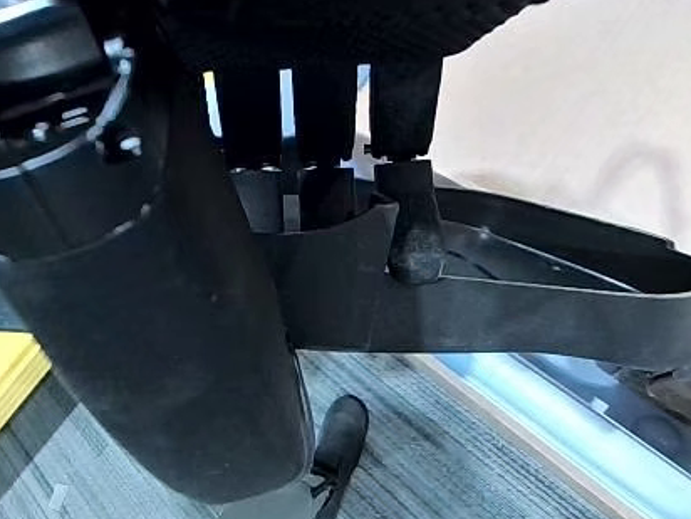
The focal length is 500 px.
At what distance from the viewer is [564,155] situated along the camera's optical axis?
425 millimetres

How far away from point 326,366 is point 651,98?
56.0cm

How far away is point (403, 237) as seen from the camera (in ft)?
0.399

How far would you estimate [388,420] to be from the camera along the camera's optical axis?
2.531 feet

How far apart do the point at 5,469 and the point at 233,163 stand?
1069 millimetres

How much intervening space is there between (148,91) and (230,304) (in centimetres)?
3.4

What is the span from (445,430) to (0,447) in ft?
2.719

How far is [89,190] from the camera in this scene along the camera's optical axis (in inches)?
2.25

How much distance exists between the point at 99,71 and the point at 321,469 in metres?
0.760

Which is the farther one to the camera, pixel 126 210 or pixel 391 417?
pixel 391 417

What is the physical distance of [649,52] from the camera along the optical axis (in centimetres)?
43.5

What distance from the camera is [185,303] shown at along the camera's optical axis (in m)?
0.072

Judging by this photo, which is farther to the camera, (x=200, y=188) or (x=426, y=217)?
(x=426, y=217)

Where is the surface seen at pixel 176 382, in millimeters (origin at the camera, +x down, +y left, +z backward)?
(20, 27, -79)

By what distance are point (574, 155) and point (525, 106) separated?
0.059 m

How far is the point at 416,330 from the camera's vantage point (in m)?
0.126

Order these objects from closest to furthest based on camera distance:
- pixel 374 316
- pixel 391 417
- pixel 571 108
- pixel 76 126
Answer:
pixel 76 126 → pixel 374 316 → pixel 571 108 → pixel 391 417

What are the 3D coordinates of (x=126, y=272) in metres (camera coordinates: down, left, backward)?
(0.002, 0.030, -0.065)

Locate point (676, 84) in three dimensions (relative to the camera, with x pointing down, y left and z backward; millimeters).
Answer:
(-133, -247, -422)

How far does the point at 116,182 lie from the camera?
0.193 feet

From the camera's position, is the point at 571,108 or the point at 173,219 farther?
the point at 571,108

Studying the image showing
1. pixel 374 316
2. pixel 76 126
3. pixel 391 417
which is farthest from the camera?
pixel 391 417

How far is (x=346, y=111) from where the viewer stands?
12.0 cm
